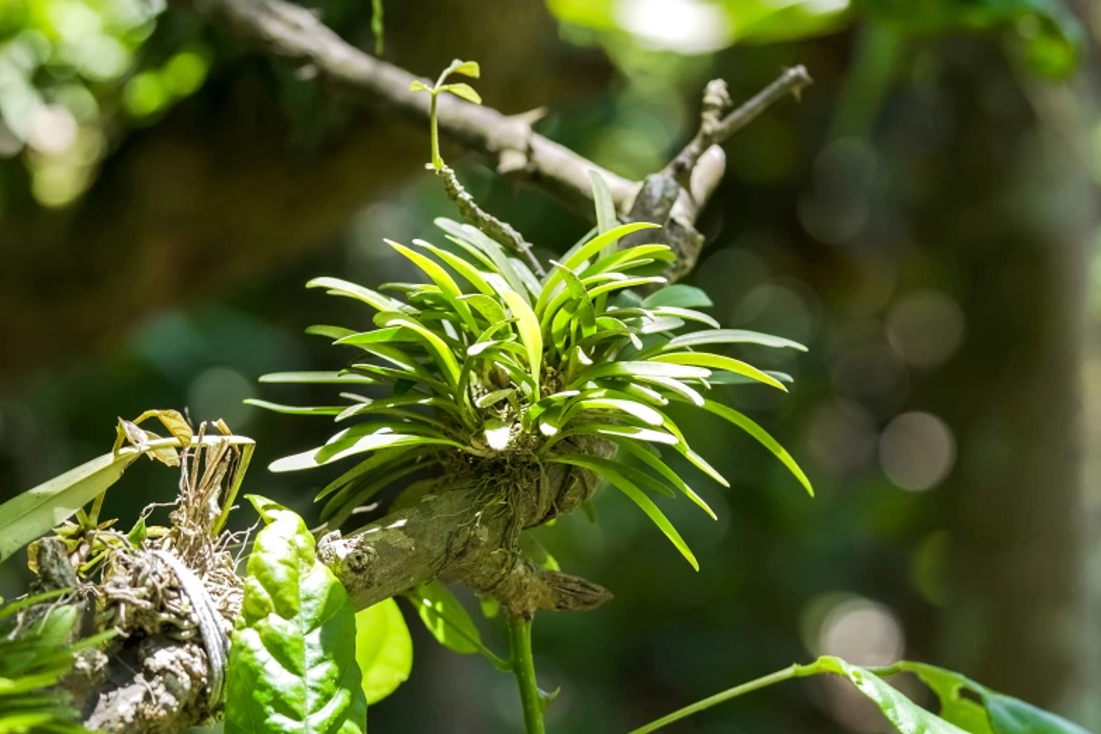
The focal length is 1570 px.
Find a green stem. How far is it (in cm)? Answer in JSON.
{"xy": [720, 698], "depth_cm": 56.5}
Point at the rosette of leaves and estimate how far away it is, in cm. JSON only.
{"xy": [525, 370], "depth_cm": 53.6}
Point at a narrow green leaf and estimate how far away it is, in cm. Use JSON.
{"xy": [353, 450], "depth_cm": 50.9}
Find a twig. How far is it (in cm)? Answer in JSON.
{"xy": [733, 120], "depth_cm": 66.9}
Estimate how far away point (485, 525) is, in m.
0.535
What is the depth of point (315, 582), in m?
0.486
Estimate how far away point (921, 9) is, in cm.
98.5
